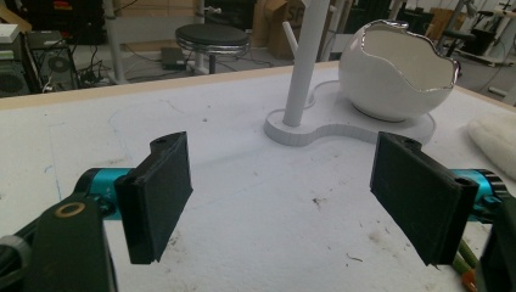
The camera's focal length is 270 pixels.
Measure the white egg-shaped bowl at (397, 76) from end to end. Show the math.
Actual span ≈ 12.2 cm
Opposite edges: (348, 44), (437, 104)
Span in pixels = sqrt((437 - 348)^2 + (104 - 44)^2) = 107 px
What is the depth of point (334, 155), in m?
0.282
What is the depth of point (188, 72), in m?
2.028
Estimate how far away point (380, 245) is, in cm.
19.4
